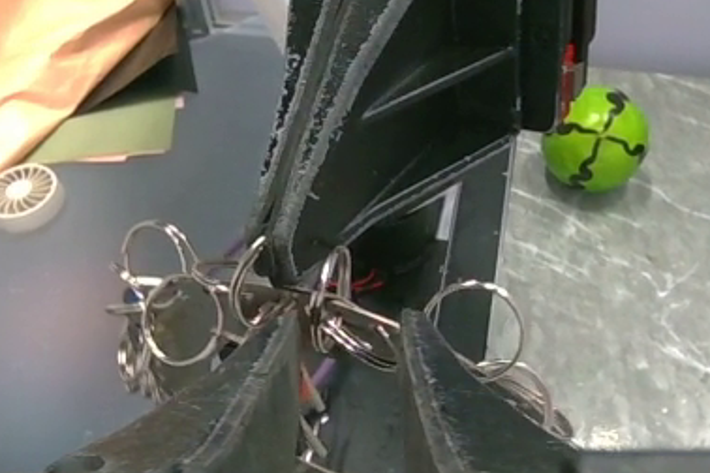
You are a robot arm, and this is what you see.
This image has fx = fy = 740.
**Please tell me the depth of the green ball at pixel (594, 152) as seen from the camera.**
55 cm

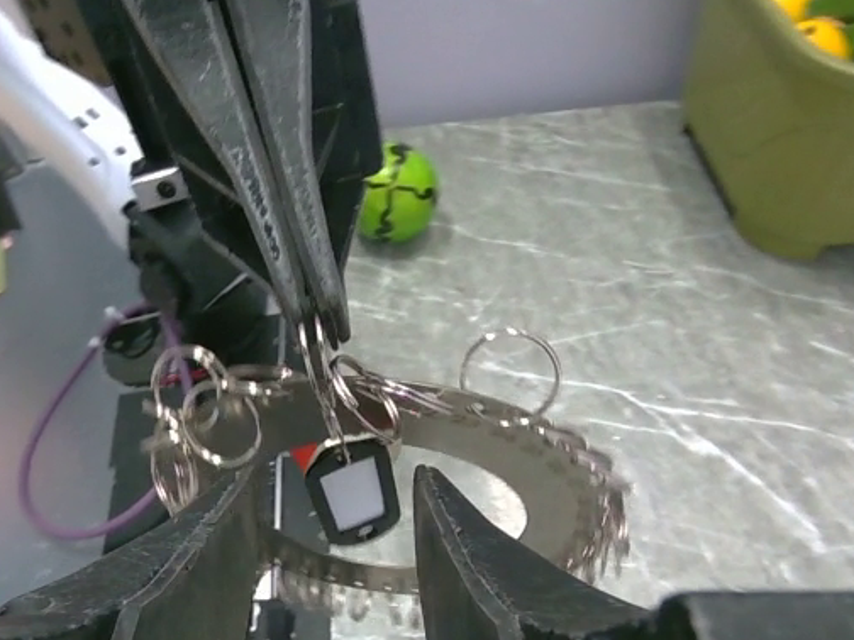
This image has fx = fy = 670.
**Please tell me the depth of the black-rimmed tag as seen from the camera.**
16 cm

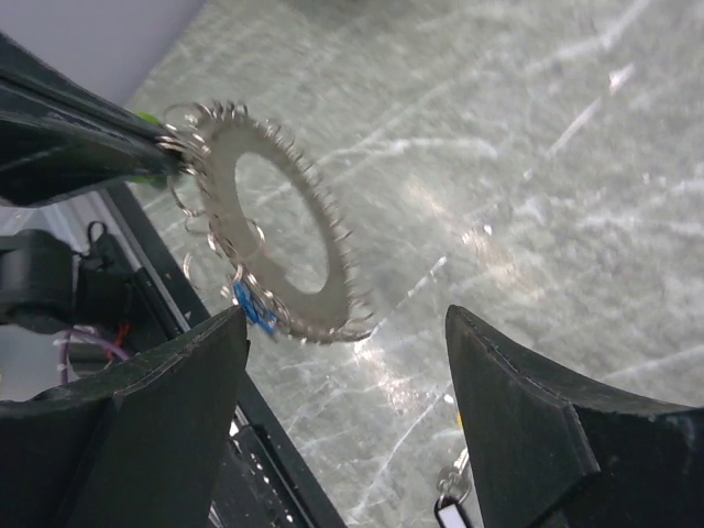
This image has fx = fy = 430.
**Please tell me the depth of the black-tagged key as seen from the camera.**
32 cm

